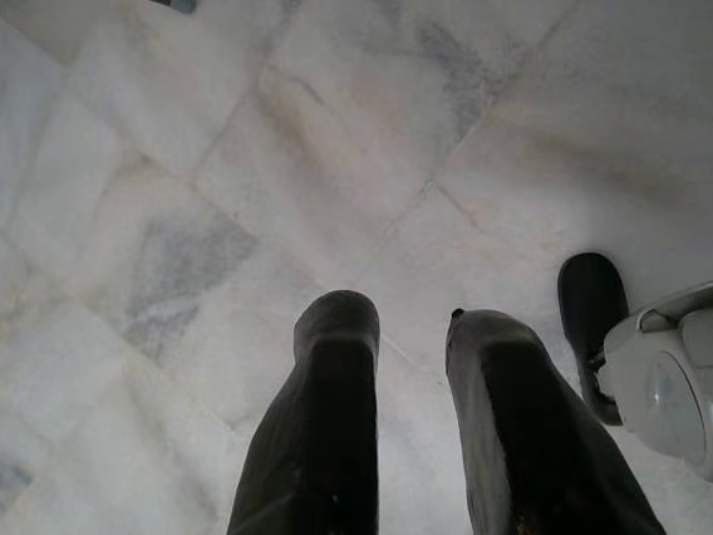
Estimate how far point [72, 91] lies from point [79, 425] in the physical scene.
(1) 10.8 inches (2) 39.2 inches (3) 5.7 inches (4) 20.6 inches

(4)

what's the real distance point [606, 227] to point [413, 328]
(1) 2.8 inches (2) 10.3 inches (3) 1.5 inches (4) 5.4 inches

(2)

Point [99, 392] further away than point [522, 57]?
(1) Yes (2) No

(1)

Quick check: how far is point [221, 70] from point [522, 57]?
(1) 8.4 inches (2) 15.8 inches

(2)

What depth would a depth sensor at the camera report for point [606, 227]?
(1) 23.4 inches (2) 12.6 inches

(1)

